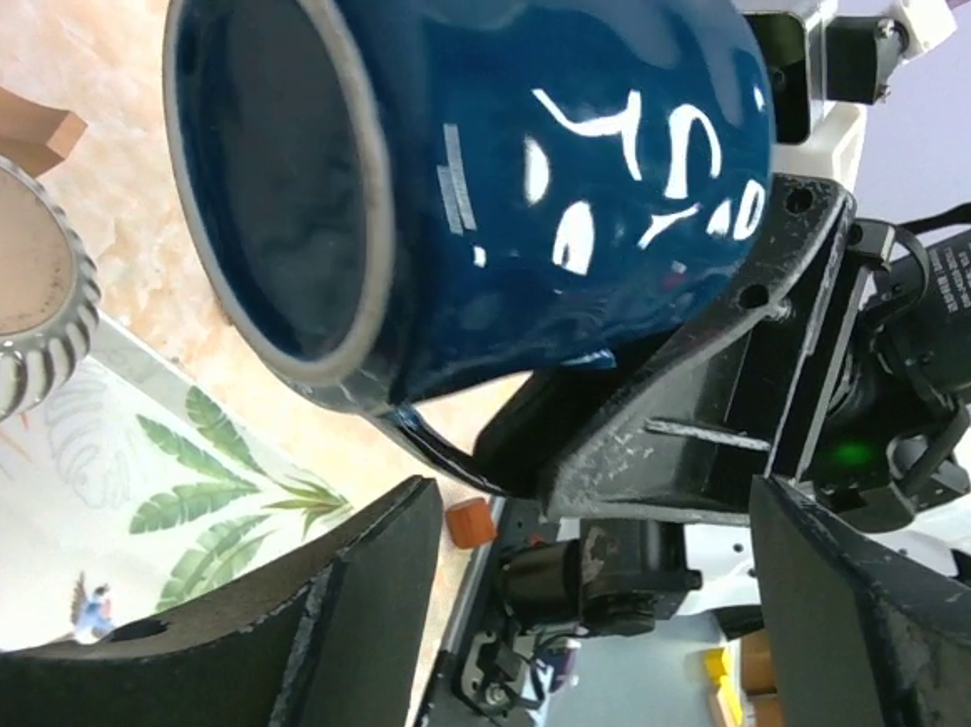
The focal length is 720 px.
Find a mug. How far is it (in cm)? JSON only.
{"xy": [470, 167], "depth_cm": 9.5}
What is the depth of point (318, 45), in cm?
9.6
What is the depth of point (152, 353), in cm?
33.0
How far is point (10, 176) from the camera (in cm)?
23.0
